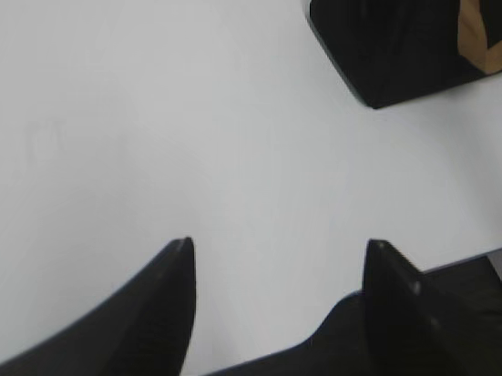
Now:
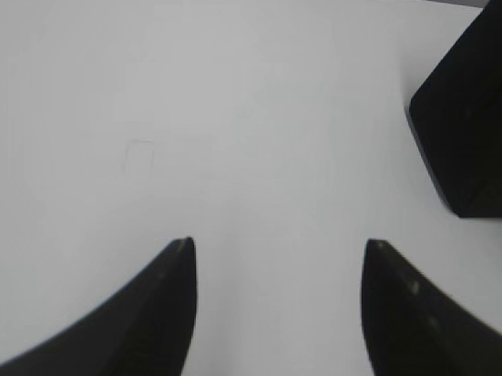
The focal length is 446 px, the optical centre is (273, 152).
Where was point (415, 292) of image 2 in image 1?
on the gripper
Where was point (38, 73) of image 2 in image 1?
out of view
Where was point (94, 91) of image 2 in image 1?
out of view
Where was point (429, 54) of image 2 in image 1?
out of view
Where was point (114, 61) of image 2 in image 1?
out of view
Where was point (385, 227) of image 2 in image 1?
[311, 139]
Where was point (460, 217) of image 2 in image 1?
[375, 108]
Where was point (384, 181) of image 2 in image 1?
[301, 95]
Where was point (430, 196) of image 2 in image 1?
[345, 97]
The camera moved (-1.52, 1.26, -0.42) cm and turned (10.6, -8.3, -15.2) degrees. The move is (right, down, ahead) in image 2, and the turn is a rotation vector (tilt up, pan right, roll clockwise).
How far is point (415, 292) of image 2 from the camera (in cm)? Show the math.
Match in image 1: it moves with the camera, so can't triangulate
Depth ≈ 9.0 cm
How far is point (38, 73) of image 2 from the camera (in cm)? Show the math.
Match in image 1: out of view, so can't triangulate
Depth ≈ 45.4 cm
